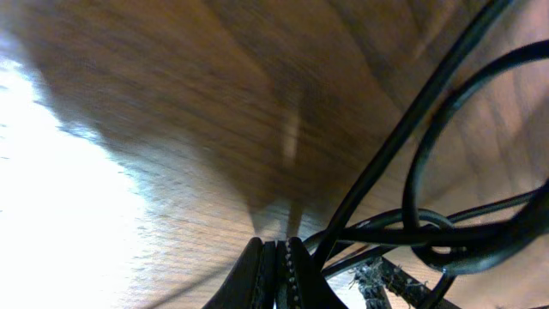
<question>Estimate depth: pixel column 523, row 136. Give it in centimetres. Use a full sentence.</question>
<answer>In this image, the depth of pixel column 523, row 136 is roughly 12.1 centimetres.</answer>
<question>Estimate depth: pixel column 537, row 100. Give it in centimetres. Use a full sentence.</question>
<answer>In this image, the depth of pixel column 537, row 100 is roughly 10.7 centimetres.</answer>
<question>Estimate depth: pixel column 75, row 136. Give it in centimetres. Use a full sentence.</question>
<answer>In this image, the depth of pixel column 75, row 136 is roughly 5.8 centimetres.</answer>
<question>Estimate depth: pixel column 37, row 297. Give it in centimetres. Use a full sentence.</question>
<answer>In this image, the depth of pixel column 37, row 297 is roughly 8.7 centimetres.</answer>
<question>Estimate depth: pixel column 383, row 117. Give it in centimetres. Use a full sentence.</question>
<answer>In this image, the depth of pixel column 383, row 117 is roughly 8.5 centimetres.</answer>
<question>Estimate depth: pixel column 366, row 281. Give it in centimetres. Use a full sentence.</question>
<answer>In this image, the depth of pixel column 366, row 281 is roughly 14.1 centimetres.</answer>
